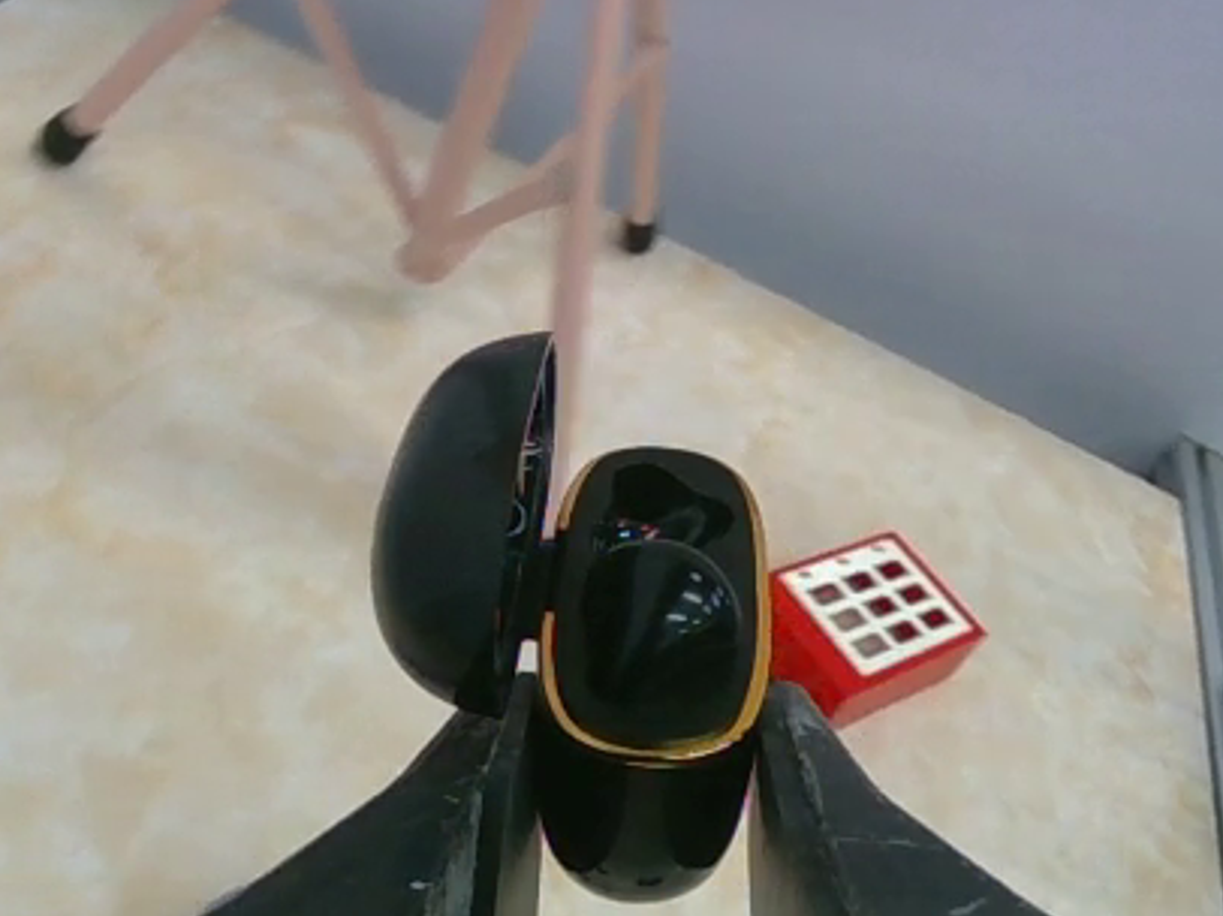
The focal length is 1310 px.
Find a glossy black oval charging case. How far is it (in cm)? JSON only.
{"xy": [640, 592], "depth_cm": 12.3}
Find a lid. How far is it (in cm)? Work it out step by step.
Location: (471, 474)
Edges: (379, 509), (544, 526)
Span in pixels = sqrt((544 - 379)^2 + (526 - 509)^2) = 166 px
Physical span: about 1.6 cm
Depth = focal length * physical span / span in pixels = 1310 * 1.6 / 166 = 12.6 cm
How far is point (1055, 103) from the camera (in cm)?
72.1
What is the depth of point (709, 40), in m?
0.743
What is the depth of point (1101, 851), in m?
0.546
